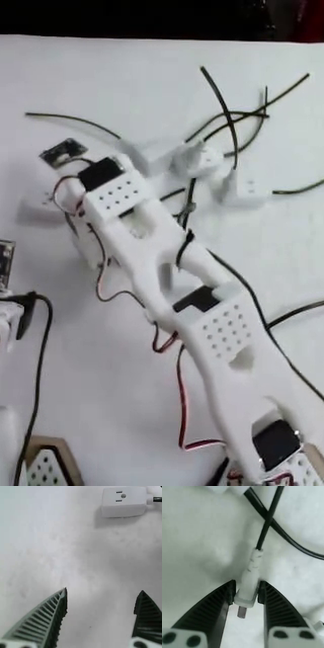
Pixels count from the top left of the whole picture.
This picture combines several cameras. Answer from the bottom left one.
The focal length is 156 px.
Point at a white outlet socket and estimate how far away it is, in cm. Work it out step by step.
Position in the image: (124, 501)
Endpoints: (102, 502), (146, 500)
Span in pixels = sqrt((146 - 102)^2 + (502 - 500)^2) = 44 px
Physical span: about 4.8 cm
Depth = focal length * physical span / span in pixels = 156 * 4.8 / 44 = 17.0 cm
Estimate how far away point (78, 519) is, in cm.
21.2
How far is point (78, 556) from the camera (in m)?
0.193
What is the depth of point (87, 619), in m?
0.164
